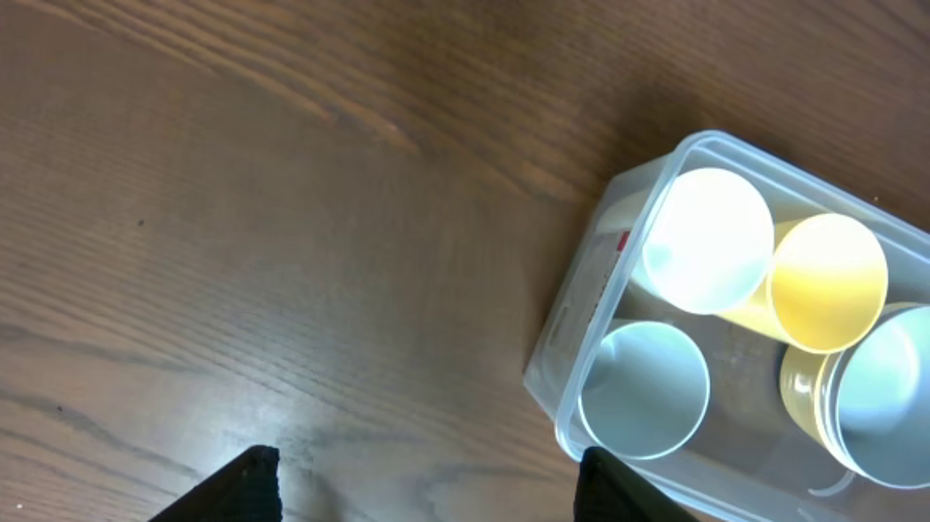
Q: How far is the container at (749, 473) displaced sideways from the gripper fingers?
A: Right by 9.9 inches
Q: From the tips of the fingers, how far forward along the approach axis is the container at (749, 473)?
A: Approx. 8.8 inches
